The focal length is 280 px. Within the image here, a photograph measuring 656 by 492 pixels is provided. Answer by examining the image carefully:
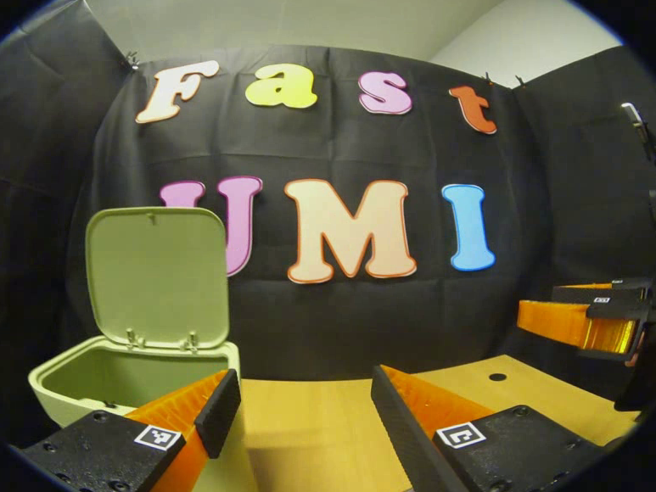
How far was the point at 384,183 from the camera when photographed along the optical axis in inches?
28.95

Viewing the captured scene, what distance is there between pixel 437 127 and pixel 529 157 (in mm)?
398

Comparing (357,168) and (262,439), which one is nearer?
(262,439)

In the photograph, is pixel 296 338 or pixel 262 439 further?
pixel 296 338

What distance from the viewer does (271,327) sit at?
68.1 cm

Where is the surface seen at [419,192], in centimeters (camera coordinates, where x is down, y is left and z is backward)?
(-17.8, -26.9, -74.7)

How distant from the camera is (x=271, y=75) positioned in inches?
28.61

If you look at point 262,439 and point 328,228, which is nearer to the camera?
point 262,439

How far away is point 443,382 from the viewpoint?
602 millimetres

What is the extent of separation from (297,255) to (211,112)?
574 mm

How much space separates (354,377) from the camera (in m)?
0.702

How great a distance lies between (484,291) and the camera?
73.8 cm

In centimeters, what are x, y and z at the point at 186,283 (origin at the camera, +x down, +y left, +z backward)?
(5.1, 16.8, -28.9)

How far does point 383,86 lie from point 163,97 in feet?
2.494

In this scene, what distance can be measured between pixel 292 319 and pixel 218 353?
1.334ft

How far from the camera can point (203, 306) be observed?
0.976ft

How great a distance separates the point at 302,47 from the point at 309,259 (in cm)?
89.3

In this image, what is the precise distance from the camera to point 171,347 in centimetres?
28.0

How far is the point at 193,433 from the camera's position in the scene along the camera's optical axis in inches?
2.70

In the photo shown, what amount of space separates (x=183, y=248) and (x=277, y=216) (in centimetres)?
41.9

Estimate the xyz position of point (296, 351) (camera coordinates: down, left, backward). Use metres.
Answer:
(0.327, 0.082, -0.685)
